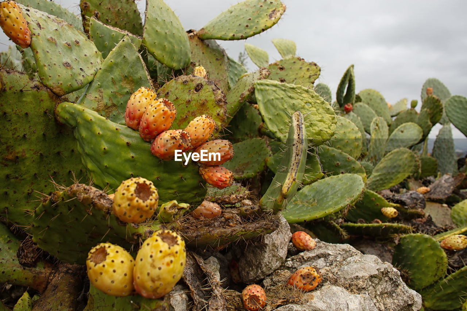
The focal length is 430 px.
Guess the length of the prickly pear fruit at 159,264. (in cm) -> 7.1 centimetres, roughly.
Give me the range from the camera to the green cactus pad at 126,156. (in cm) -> Its depth is about 57.2 centimetres.
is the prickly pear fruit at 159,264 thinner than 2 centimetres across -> No.
